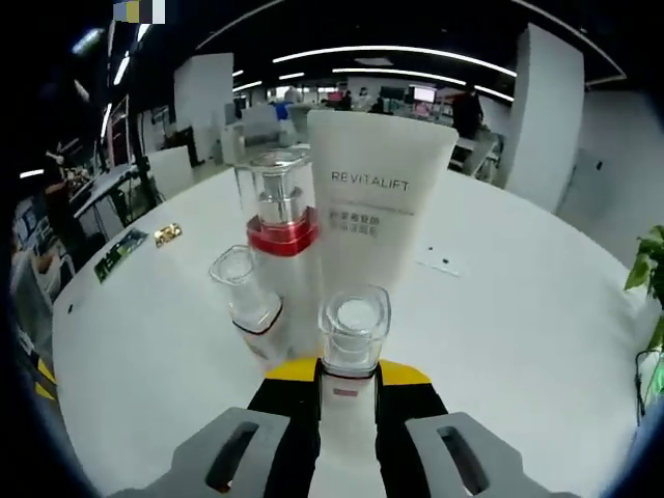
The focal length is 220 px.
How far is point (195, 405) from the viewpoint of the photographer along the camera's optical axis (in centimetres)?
13.1

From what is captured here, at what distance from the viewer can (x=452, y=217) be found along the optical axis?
1.368 feet

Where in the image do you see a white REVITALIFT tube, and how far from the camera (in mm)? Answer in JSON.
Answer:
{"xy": [376, 223], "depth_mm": 92}

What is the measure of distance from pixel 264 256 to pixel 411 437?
105mm

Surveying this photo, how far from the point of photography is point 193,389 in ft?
0.47

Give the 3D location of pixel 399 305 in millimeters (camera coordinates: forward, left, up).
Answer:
(240, -61, -52)

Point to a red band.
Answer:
[282, 243]

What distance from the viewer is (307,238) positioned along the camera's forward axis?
0.11 meters

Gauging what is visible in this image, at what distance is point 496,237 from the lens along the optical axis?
0.37 metres

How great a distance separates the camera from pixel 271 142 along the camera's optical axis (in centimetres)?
226.6

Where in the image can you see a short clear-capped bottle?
[246, 298]

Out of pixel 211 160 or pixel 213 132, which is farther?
pixel 211 160

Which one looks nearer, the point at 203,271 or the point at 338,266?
the point at 338,266

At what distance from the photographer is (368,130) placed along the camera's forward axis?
0.07 metres

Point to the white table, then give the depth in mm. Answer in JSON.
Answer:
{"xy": [520, 343], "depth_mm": 191}

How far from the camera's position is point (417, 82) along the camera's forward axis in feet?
11.22

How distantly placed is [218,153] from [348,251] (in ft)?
14.06

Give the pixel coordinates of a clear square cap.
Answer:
[354,330]

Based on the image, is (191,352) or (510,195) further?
(510,195)

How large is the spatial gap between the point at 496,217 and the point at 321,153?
53.3 cm

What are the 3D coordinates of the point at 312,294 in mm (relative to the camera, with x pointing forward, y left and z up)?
(136, 21, -22)

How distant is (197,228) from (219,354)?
0.911 ft
